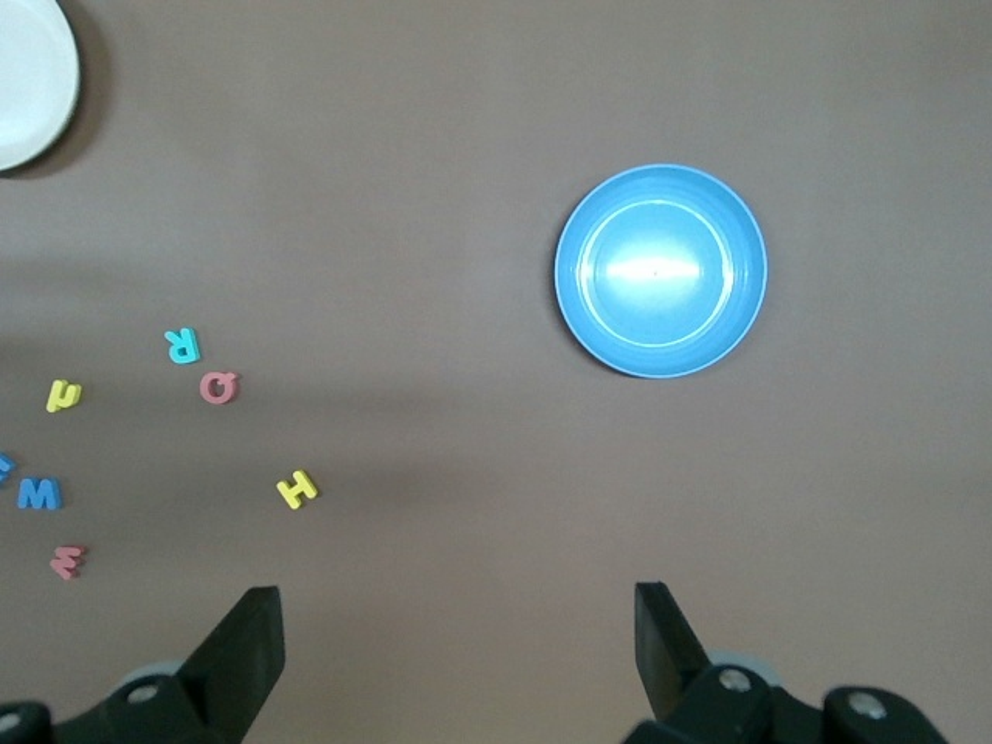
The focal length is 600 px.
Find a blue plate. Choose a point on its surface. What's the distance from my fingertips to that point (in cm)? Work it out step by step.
Where the fingertips would meet: at (459, 592), depth: about 16.4 cm
Blue plate: at (659, 262), depth: about 57.1 cm
Ahead = object depth - fingertip depth = 57.1 - 16.4 = 40.7 cm
Right of the fingertips: about 16.3 cm
Down from the fingertips: about -16.6 cm
Total distance = sqrt(ahead^2 + right^2 + down^2) = sqrt(40.7^2 + 16.3^2 + (-16.6)^2) = 46.9 cm
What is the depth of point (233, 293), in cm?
58.9
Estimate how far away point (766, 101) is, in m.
0.563
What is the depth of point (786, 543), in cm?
60.2
